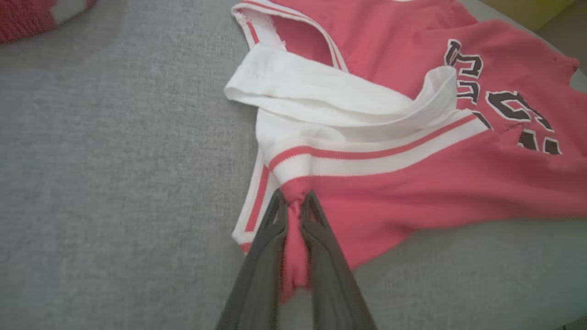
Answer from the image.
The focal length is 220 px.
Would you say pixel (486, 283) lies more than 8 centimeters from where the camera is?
Yes.

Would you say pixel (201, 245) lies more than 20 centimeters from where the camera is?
No.

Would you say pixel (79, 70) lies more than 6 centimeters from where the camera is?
Yes.

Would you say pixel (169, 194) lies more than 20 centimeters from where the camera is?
No.

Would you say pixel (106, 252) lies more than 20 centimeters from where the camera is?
No.

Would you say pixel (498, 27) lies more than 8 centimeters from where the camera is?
Yes.

